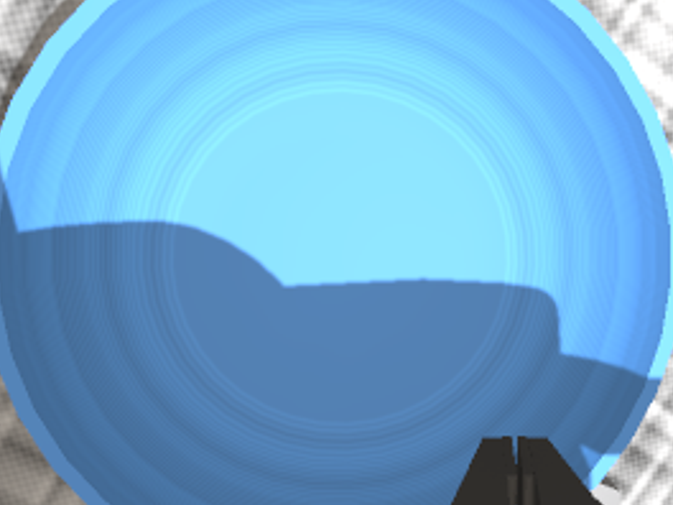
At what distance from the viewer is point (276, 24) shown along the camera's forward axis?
0.184m

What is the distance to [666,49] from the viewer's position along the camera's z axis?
0.656 ft

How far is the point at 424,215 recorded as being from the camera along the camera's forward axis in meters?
0.198

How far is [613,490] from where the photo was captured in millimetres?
204
